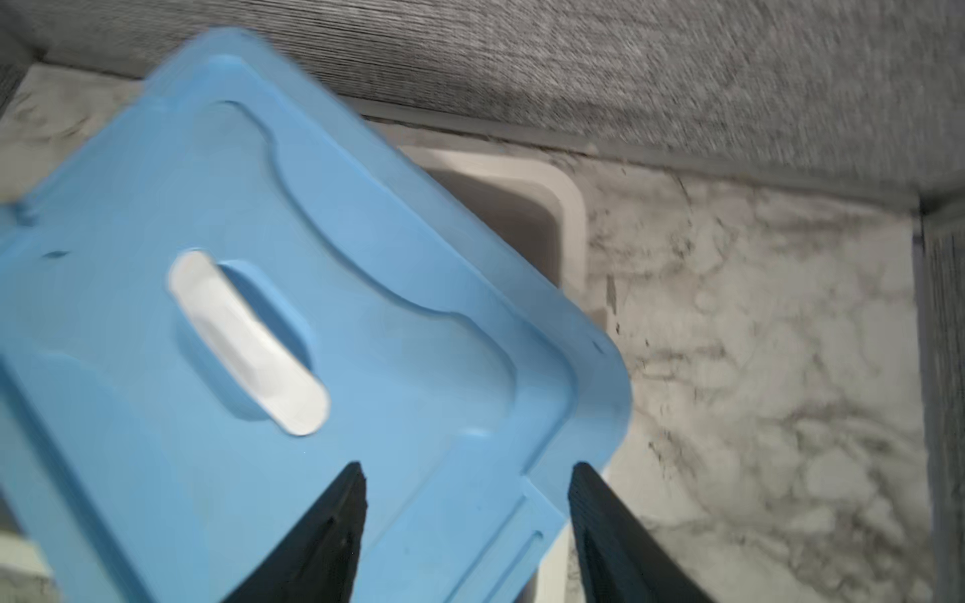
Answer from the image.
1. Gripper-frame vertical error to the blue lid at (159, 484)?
2.5 in down
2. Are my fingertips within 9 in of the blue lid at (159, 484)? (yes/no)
yes
